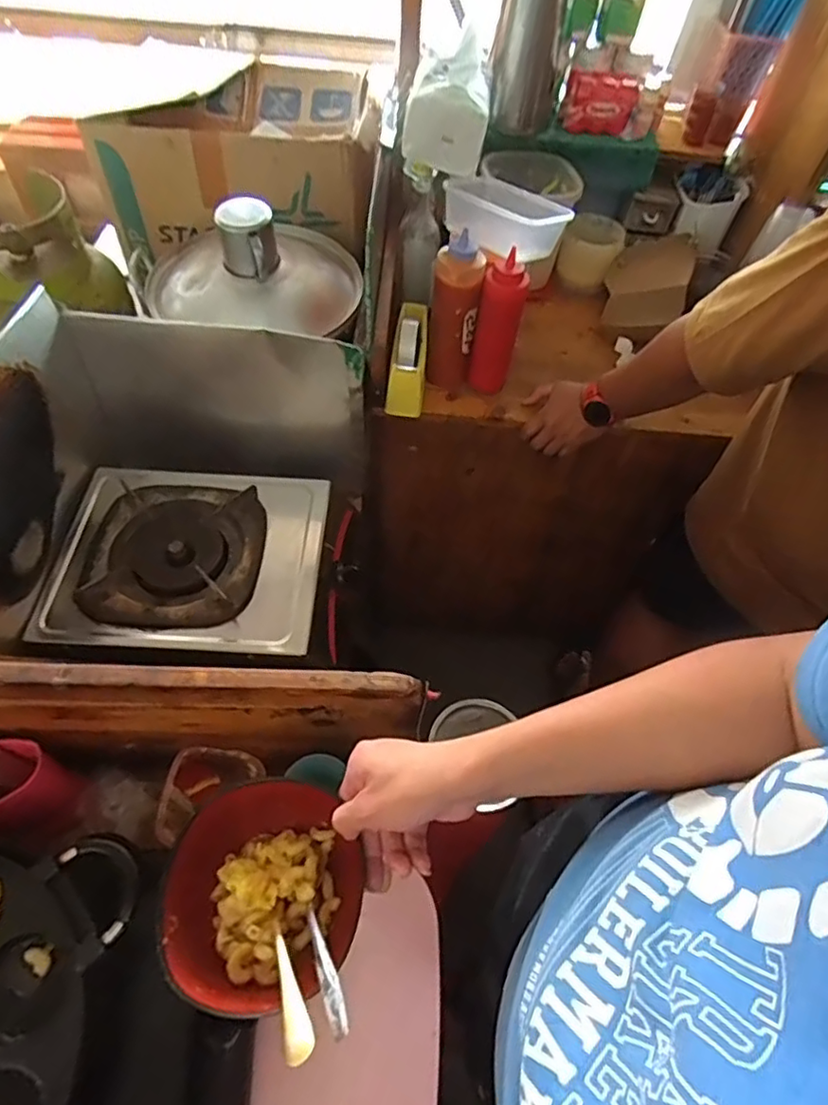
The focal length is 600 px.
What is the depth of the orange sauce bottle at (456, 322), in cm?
90.5
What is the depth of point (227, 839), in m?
0.438
